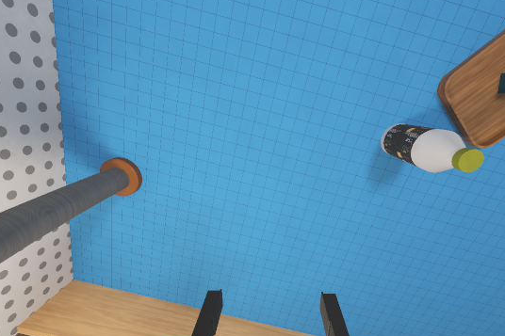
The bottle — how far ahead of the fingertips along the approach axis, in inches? around 9.4 inches
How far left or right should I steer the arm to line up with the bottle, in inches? right: 9.1 inches
